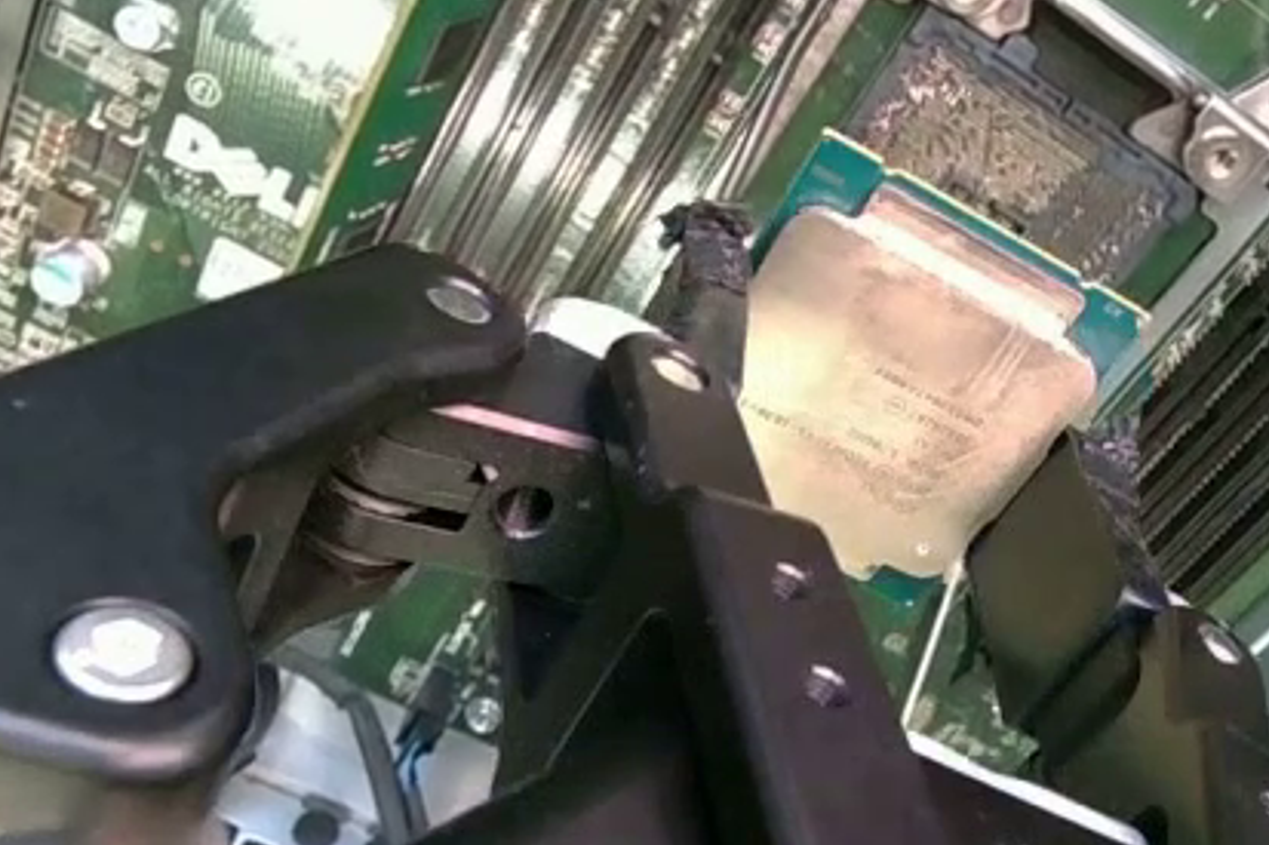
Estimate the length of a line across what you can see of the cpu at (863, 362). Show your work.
Actual size ~ 4.1 cm
Endpoints: (748, 295), (1037, 463)
Apparent size = sqrt((1037 - 748)**2 + (463 - 295)**2) = 334 px
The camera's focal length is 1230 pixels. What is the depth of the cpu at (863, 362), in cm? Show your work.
Distance = focal length * actual size / apparent size = 1230 * 4.1 / 334 = 15.1 cm
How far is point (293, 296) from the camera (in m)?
0.094
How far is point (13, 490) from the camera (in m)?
0.066
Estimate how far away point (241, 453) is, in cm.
7.7
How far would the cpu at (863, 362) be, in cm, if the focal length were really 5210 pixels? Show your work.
Distance = focal length * actual size / apparent size = 5210 * 4.1 / 334 = 64.0 cm
